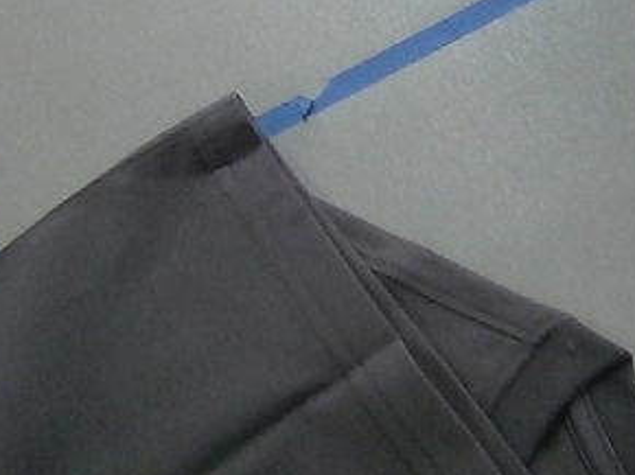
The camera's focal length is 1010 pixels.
Of the two, pixel x=128, y=117 and pixel x=587, y=427, the farther is pixel x=128, y=117.
The distance between the lens and pixel x=128, y=184 is 0.358 meters.
The z-distance from the camera to pixel x=121, y=460 is 0.322 meters.
The real-world distance between pixel x=616, y=119 and pixel x=587, y=427 is approximately 0.102 meters.
Pixel x=239, y=86 and pixel x=121, y=460 are 0.136 meters apart.
The depth at pixel x=566, y=163 is 0.327 meters.
In the real scene, pixel x=128, y=184 and pixel x=128, y=117 are separated by 0.028 meters, point to point.
Looking through the camera, pixel x=616, y=119 is about 0.329 meters away.
